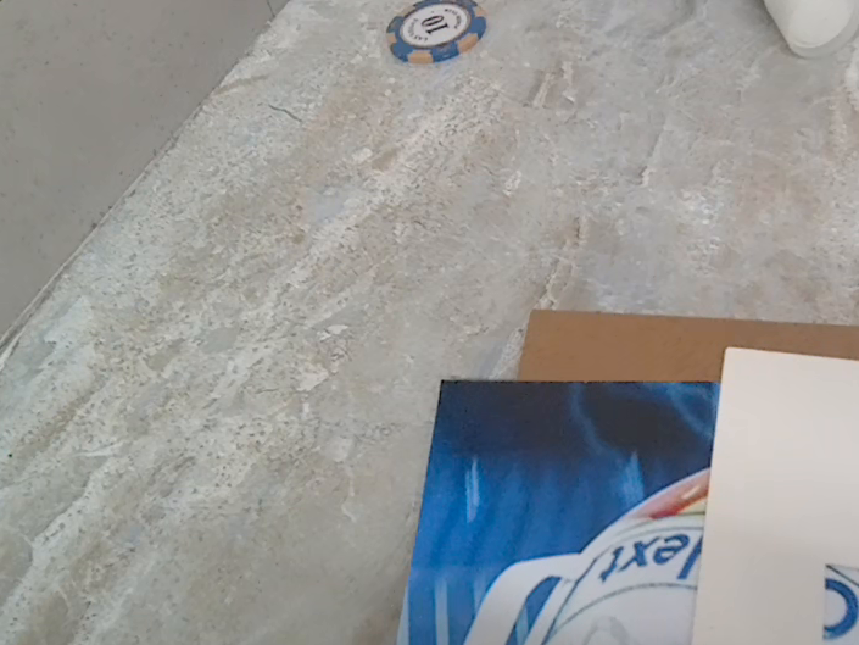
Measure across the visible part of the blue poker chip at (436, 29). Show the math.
Real size ≈ 4.1 cm
Endpoints: (391, 53), (478, 9)
Size in the image = √((478 − 391)² + (53 − 9)²) = 97 px
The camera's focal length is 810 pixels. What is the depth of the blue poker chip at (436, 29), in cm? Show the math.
Depth = focal length × real size / size in the image = 810 × 4.1 / 97 = 34.2 cm
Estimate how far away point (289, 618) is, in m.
0.186
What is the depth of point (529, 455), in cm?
20.0
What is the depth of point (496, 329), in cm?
23.1
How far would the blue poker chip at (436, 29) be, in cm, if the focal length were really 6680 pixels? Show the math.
Depth = focal length × real size / size in the image = 6680 × 4.1 / 97 = 282.4 cm
